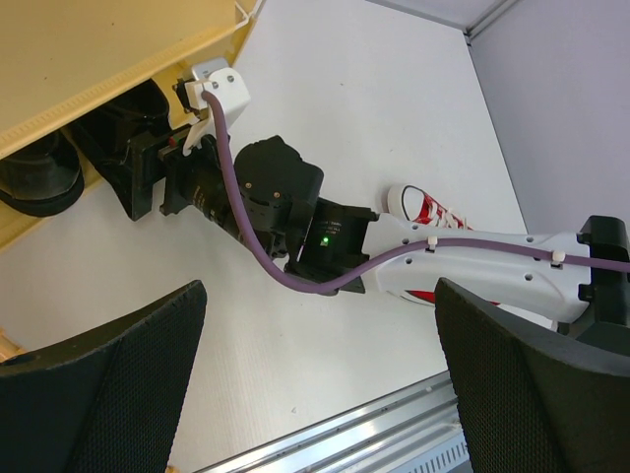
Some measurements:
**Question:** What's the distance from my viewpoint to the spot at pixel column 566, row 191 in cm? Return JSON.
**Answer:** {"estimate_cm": 81.5}

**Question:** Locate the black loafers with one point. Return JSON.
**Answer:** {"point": [39, 177]}

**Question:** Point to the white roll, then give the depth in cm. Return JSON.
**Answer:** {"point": null, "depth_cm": null}

